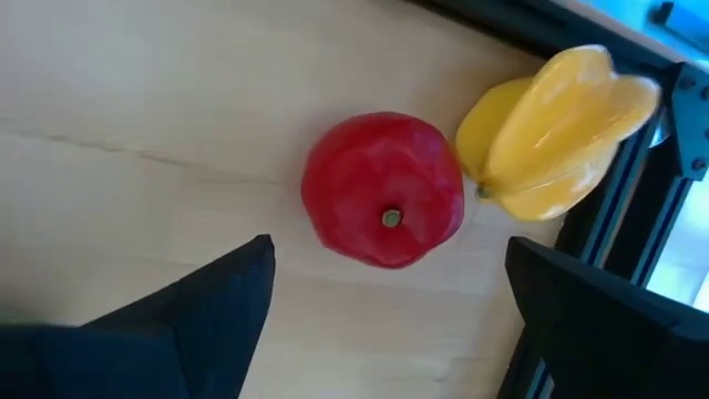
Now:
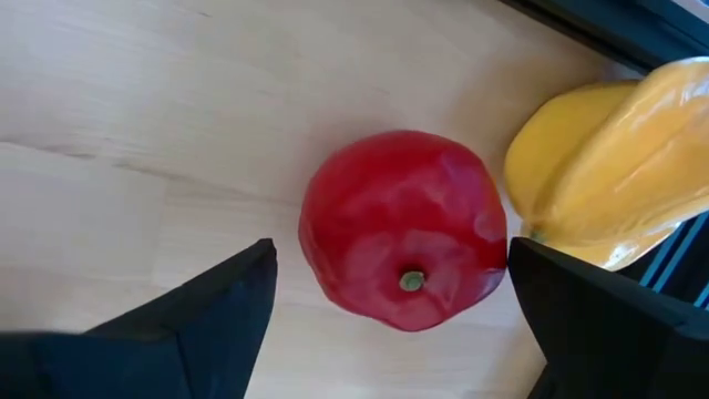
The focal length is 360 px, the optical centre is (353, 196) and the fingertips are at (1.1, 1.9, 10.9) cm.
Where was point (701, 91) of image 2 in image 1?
[594, 68]
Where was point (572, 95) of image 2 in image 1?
[506, 84]
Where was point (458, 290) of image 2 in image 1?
[428, 225]
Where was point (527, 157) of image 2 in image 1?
[472, 133]
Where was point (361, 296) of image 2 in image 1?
[350, 236]
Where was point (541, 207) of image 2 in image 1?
[483, 167]
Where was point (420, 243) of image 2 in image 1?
[395, 187]
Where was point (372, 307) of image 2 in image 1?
[359, 245]
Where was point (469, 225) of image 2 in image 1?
[432, 171]
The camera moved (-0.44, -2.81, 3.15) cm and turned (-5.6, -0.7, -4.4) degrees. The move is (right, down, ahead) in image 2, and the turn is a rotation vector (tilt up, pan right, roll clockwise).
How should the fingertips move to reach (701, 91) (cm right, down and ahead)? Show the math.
Match in image 1: (594, 68)
Lens distortion: small
Without the rotation = (594, 68) rotated by (5.6, 0.7, 4.4) degrees = (621, 46)
Parallax in x = 621 - 701 = -80 px
Pixels from centre = 621 - 353 = 268 px
Depth = (focal length · move right - pixels from centre · move ahead) / parallax = (360 · (-0.44) - 268 · 3.15) / (-80) = (-158.4 - 844.2) / (-80) = -1002.6 / (-80) = 12.5 cm
Right of the camera = (x - centre x) · depth / focal length = (701 - 353) · 12.5 / 360 = 12.1 cm
Down from the camera = (y - centre y) · depth / focal length = (91 - 196) · 12.5 / 360 = -3.6 cm
From the fingertips = (right, down, depth) - fingertips = (12.1, -3.6, 12.5) - (1.1, 1.9, 10.9) = (11.0, -5.5, 1.6) cm
Between the fingers? no
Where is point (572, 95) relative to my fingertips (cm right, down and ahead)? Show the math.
Match in image 1: (506, 84)
Lens distortion: small
Without the rotation = (506, 84) rotated by (5.6, 0.7, 4.4) degrees = (527, 56)
Parallax in x = 527 - 572 = -45 px
Pixels from centre = 527 - 353 = 174 px
Depth = (focal length · move right - pixels from centre · move ahead) / parallax = (360 · (-0.44) - 174 · 3.15) / (-45) = (-158.4 - 548.1) / (-45) = -706.5 / (-45) = 15.7 cm
Right of the camera = (x - centre x) · depth / focal length = (572 - 353) · 15.7 / 360 = 9.6 cm
Down from the camera = (y - centre y) · depth / focal length = (95 - 196) · 15.7 / 360 = -4.4 cm
From the fingertips = (right, down, depth) - fingertips = (9.6, -4.4, 15.7) - (1.1, 1.9, 10.9) = (8.5, -6.3, 4.8) cm
Between the fingers? no
